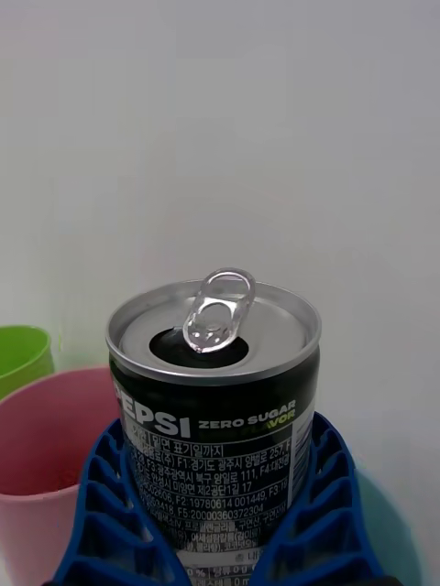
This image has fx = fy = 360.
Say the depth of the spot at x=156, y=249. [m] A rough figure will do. Somewhere near 0.38 m.
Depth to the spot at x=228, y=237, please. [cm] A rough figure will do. Maybe 33 cm.
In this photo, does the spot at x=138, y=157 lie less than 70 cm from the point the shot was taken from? Yes
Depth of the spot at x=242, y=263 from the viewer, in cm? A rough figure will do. Approximately 33 cm.
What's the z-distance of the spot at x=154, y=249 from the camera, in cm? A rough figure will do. It's 38 cm away.
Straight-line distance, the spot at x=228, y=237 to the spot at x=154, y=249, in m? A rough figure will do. Just about 0.09 m.
